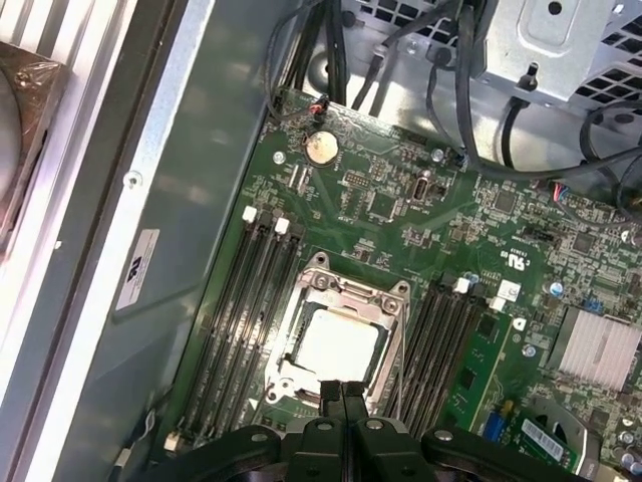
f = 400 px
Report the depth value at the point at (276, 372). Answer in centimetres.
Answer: ~25.4 centimetres.
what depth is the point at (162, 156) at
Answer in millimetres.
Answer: ~106 millimetres.
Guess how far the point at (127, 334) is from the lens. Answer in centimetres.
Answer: ~15.7 centimetres.
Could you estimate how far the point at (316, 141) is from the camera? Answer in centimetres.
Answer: ~24.6 centimetres.
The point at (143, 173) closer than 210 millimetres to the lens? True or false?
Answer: True.
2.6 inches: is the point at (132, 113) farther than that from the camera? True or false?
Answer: True.
